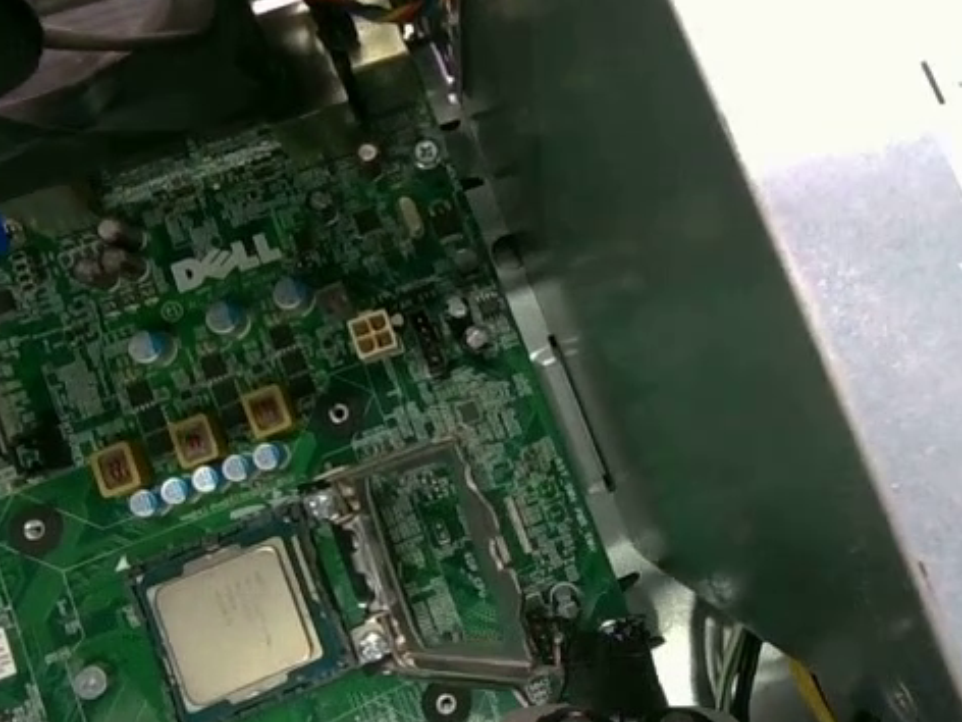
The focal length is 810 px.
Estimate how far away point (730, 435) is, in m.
0.102
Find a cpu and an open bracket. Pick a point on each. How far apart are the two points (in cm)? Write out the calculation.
Cpu: at (235, 625), depth ≈ 18.8 cm
Open bracket: at (439, 561), depth ≈ 20.0 cm
Offset in the image plane ≈ 4.8 cm
Depth offset = 20.0 − 18.8 = 1.2 cm
Total distance = √(offset in the image plane² + depth offset²) = √(4.8² + 1.2²) = 4.9 cm
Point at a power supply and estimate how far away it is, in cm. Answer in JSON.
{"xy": [887, 317], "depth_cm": 7.0}
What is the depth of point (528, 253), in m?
0.205
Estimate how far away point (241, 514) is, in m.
0.195
